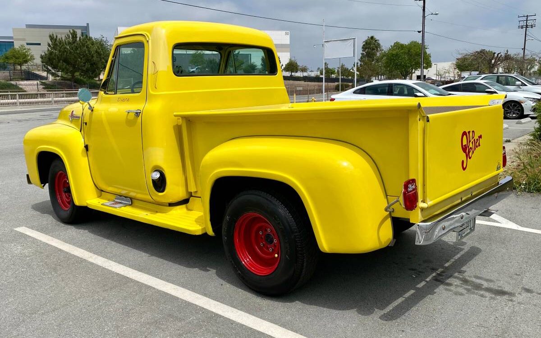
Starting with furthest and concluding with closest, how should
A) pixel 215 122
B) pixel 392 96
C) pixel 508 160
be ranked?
pixel 392 96
pixel 508 160
pixel 215 122

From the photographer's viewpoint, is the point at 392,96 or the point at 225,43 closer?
the point at 225,43

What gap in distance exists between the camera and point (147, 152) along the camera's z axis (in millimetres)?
4223

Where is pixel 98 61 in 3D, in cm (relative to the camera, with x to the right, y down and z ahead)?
(-1916, -1193, 5178)

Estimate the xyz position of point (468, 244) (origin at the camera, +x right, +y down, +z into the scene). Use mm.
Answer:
(2007, 767, 4719)

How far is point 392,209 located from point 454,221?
57 centimetres

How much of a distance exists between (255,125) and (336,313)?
151 centimetres

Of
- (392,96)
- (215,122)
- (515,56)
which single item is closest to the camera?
(215,122)

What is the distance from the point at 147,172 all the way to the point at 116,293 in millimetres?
1112

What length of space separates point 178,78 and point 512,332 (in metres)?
3.40

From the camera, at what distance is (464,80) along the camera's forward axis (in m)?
19.5

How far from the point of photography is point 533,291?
143 inches

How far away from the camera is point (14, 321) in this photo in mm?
3381

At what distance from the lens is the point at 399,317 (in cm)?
328

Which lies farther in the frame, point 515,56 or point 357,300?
point 515,56

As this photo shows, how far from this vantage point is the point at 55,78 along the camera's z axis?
55.3 metres

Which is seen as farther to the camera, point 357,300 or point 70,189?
point 70,189

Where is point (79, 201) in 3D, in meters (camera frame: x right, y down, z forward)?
(-2.08, 0.35, 5.05)

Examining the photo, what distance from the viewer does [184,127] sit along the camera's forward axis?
4.07 metres

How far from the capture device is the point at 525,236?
492cm

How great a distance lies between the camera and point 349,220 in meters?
2.98

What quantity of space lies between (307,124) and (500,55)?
188 ft

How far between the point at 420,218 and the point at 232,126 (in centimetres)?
159
